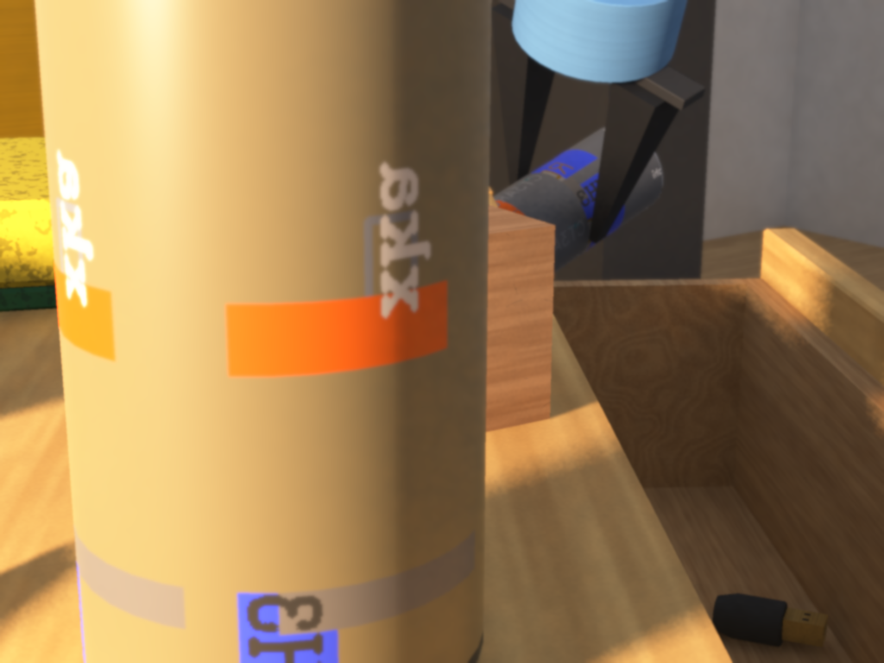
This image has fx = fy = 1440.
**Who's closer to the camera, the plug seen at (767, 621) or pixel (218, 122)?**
pixel (218, 122)

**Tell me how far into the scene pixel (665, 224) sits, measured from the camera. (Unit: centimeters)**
167.6cm

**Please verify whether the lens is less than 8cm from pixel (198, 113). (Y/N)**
N

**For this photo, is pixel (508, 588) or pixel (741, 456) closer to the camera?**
pixel (508, 588)

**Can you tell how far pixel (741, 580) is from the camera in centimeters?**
46.9cm

